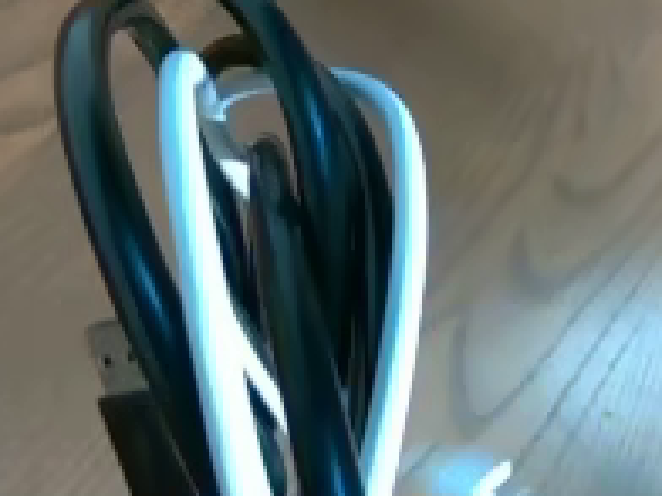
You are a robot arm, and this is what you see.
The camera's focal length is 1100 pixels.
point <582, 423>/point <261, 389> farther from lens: point <582, 423>
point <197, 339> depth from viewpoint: 8.8 centimetres
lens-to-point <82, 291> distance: 39.3 centimetres
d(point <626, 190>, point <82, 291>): 38.7 centimetres
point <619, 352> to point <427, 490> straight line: 18.1 centimetres
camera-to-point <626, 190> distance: 66.7 centimetres
